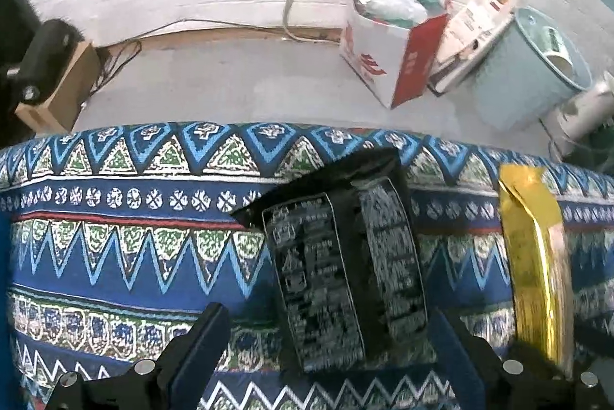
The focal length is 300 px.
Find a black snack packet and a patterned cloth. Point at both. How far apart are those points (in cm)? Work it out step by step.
Black snack packet: at (347, 272), depth ≈ 13.1 cm
Patterned cloth: at (127, 238), depth ≈ 14.1 cm
Offset across the image ≈ 12.3 cm
Depth offset = 14.1 - 13.1 = 1.0 cm
Distance = √(offset across the image² + depth offset²) = √(12.3² + 1.0²) = 12.3 cm
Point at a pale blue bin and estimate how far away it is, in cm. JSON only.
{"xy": [523, 69], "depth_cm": 45.7}
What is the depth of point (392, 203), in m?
0.140
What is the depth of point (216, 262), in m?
0.151
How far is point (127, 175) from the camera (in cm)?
14.1
